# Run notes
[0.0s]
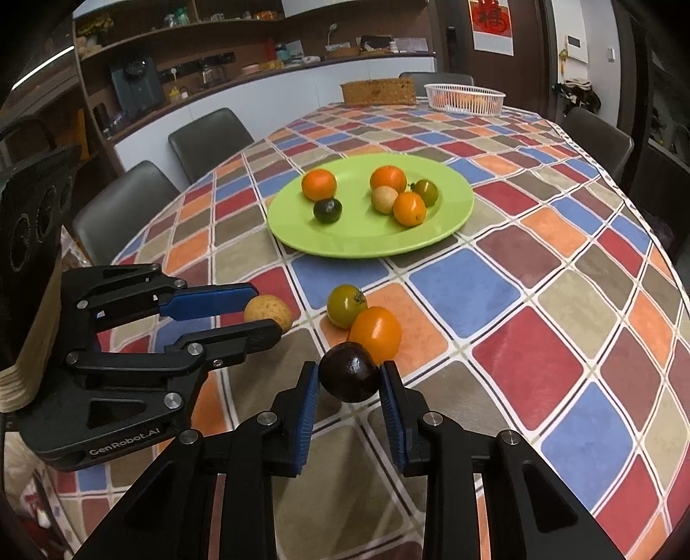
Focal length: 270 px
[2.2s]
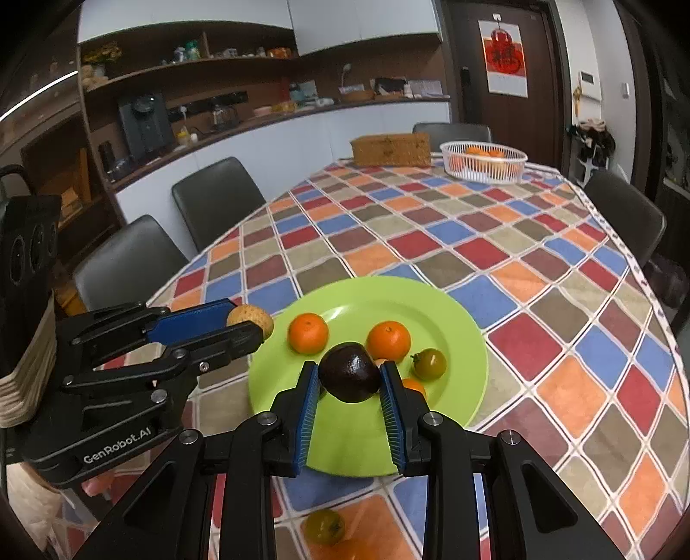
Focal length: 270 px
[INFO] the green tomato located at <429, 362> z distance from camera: 20.5 cm
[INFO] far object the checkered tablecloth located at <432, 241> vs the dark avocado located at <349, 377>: the checkered tablecloth
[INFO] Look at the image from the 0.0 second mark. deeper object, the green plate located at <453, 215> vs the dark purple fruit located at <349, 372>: the green plate
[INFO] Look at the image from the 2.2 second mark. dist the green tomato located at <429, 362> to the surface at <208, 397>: 22.3 cm
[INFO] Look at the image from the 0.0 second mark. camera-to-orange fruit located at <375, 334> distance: 14.3 cm
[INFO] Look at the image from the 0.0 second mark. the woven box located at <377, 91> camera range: 70.3 cm
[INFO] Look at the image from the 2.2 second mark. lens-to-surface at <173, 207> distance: 83.7 cm
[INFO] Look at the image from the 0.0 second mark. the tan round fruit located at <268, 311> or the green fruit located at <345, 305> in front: the tan round fruit
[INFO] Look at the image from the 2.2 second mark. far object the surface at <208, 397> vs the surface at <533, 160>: the surface at <533, 160>
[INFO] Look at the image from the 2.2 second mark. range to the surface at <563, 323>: 23.2 cm
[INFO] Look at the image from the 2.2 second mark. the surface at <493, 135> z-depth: 162.8 cm
